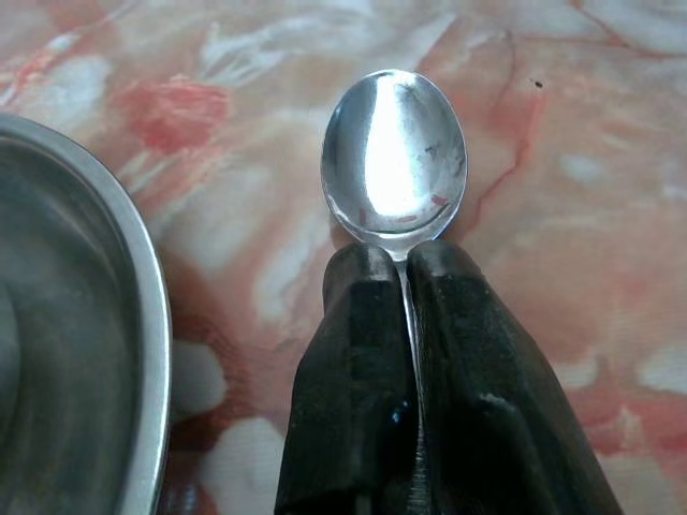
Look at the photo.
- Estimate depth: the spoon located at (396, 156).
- Estimated at 126 mm.
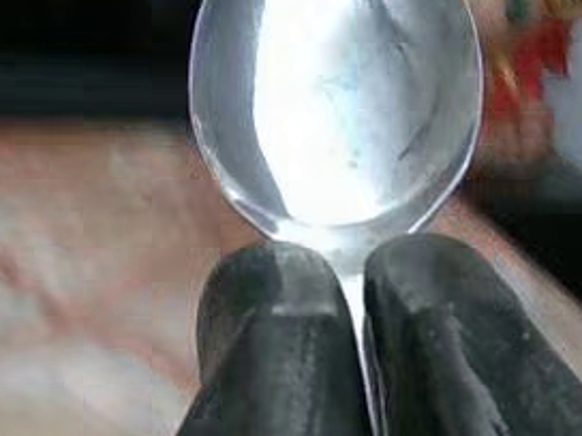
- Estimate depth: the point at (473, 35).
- Estimated at 123 mm.
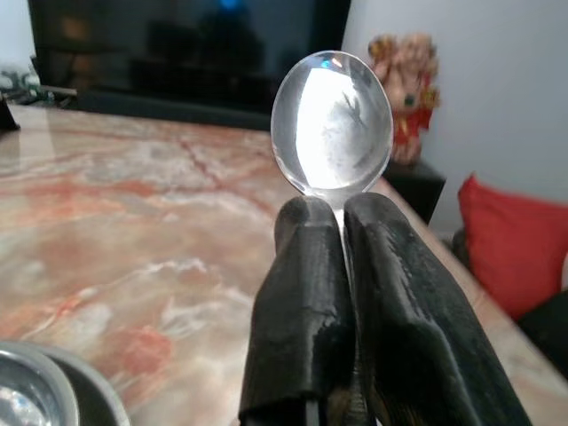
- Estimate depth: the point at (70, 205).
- Estimated at 430 mm.
